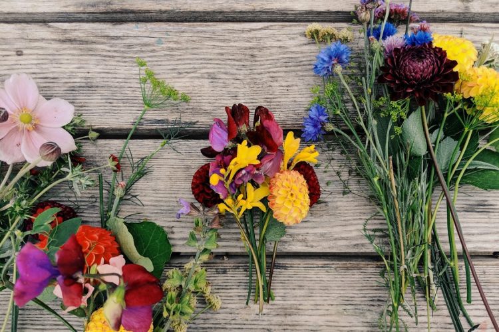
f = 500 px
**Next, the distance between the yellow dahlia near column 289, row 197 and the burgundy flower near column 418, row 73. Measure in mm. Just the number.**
180

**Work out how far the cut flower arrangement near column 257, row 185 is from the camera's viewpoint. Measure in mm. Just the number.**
544

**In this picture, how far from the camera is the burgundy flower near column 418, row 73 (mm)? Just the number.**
505

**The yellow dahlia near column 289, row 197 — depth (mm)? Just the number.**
499

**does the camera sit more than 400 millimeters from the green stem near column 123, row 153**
Yep

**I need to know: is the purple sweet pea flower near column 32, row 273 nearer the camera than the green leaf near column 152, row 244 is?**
Yep

